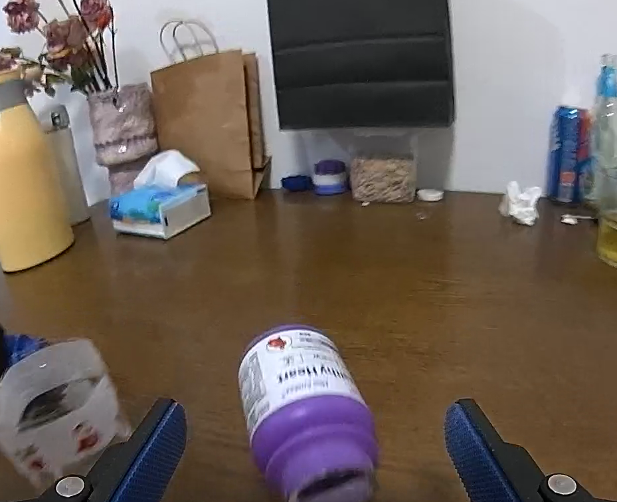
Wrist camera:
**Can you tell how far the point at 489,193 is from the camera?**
63.9 cm

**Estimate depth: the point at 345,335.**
31.9 cm

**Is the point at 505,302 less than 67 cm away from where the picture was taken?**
yes

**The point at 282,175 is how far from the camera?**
75.5 cm

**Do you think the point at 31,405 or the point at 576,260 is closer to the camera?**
the point at 31,405

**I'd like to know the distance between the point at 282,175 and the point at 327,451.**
64.1 cm

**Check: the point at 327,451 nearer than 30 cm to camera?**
yes

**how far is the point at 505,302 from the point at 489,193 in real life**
35.4 cm

